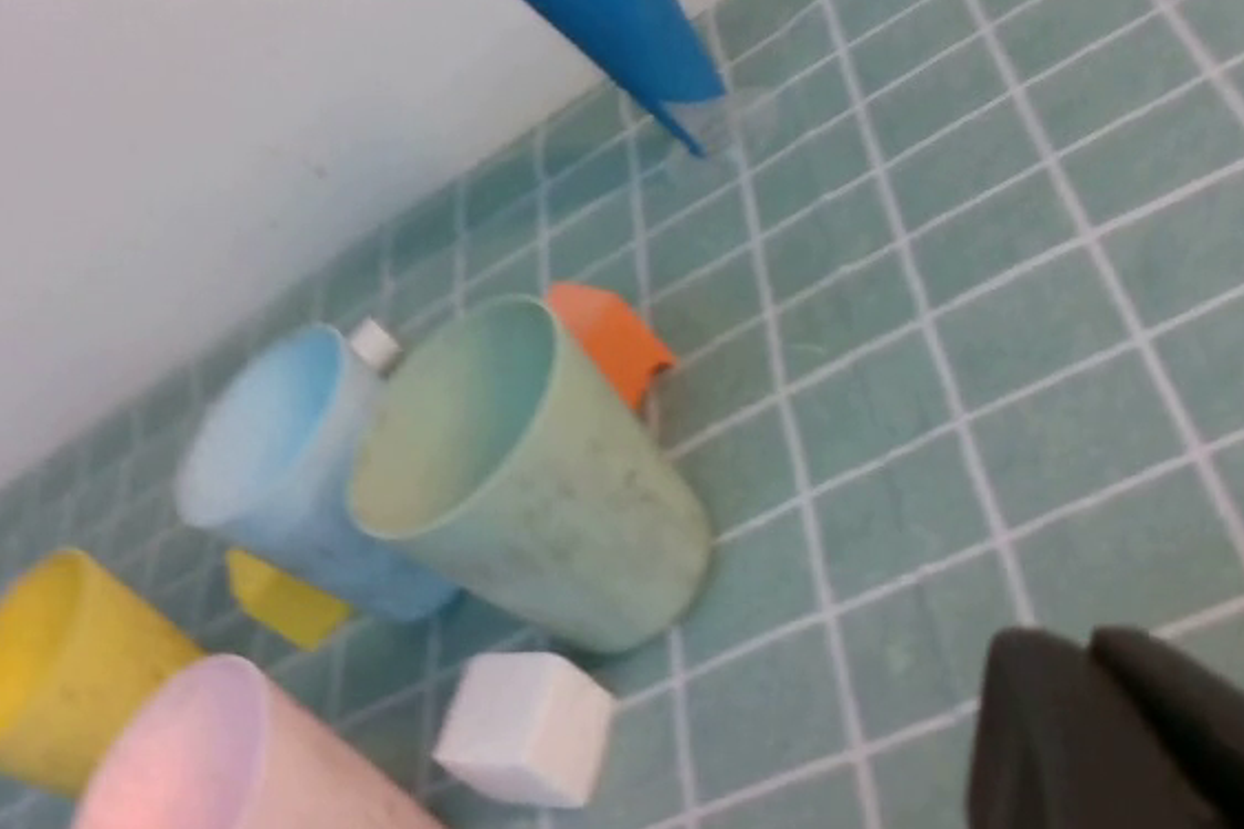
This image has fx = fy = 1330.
What is the length of the green cup @ (x=507, y=469) at its widest or tallest, whichever is longer?
Options: 10.9 cm | 6.1 cm | 3.4 cm
Answer: 10.9 cm
Is the width of the green cup @ (x=507, y=469) above 3.4 cm?
Options: Yes | No
Answer: Yes
What depth does the camera see the yellow cup @ (x=113, y=646) at?
Options: 44.5 cm | 21.4 cm | 10.3 cm
Answer: 44.5 cm
When you look at this picture and think about how far things are from the camera, which would you say is nearer, the green cup @ (x=507, y=469) or the light blue cup @ (x=294, y=491)?
Options: the light blue cup | the green cup
Answer: the green cup
Using depth, how far is the yellow cup @ (x=113, y=646) from the light blue cup @ (x=294, y=491)?
Options: 1.0 cm | 8.7 cm | 2.1 cm | 4.3 cm
Answer: 8.7 cm
